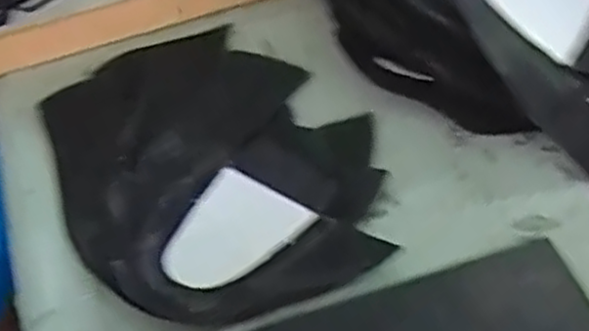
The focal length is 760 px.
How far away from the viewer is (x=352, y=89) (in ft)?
1.865

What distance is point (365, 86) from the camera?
0.569 metres

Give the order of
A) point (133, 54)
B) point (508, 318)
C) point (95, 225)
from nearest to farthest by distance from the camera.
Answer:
point (508, 318) < point (95, 225) < point (133, 54)

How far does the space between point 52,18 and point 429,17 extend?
284 mm

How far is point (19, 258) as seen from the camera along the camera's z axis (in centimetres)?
49.9

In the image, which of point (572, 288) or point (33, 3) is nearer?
point (572, 288)

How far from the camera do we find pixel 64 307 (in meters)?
0.468

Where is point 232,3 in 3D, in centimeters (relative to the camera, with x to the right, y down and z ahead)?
(-5.1, -13.4, 63.0)

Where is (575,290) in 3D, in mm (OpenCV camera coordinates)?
(157, 70, 425)

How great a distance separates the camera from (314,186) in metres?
0.503

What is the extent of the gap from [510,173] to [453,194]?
4.8cm

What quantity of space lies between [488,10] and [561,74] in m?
0.067

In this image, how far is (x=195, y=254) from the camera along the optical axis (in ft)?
1.522

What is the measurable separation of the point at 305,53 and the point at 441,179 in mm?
160

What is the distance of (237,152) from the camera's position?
52.1cm

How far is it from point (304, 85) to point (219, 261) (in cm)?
17.9

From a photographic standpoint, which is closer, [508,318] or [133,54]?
[508,318]

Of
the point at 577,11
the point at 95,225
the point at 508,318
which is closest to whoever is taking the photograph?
the point at 508,318

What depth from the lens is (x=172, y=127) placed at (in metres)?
0.532

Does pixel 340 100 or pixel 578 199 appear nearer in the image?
pixel 578 199

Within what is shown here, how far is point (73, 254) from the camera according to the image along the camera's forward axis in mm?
485

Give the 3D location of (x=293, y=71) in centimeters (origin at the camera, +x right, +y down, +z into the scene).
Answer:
(-0.1, -7.2, 58.7)

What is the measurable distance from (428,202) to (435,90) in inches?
3.91
